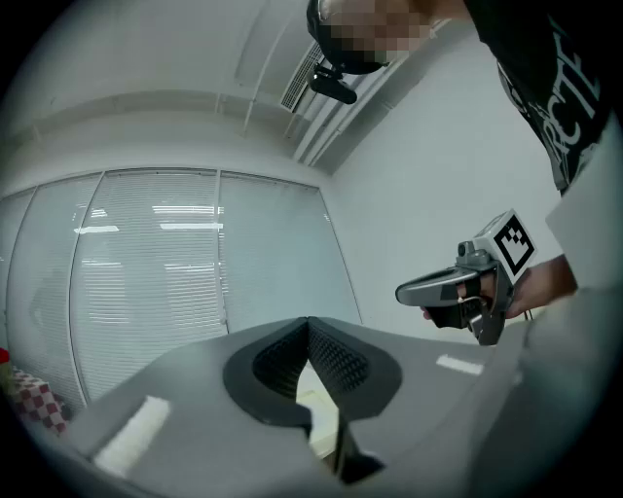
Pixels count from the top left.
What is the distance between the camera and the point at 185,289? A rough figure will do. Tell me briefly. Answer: It's about 673 mm away.
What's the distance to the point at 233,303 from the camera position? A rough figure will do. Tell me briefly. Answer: The point at 233,303 sits about 803 mm away.
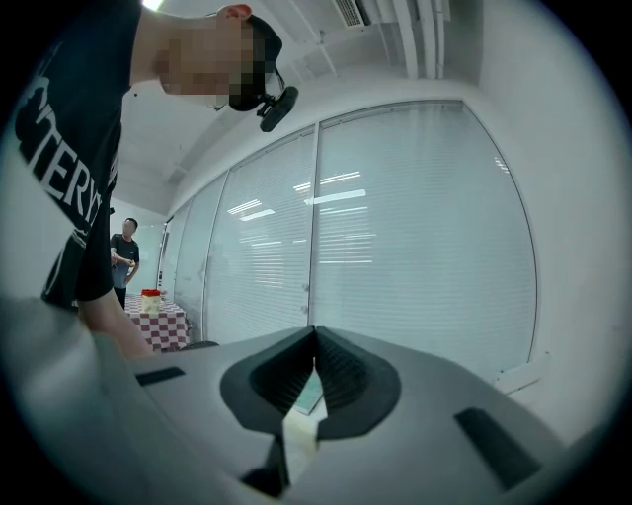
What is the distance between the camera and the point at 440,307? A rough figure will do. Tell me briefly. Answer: It's about 465 mm away.
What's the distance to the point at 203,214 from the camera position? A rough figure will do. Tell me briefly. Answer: The point at 203,214 sits about 1399 mm away.
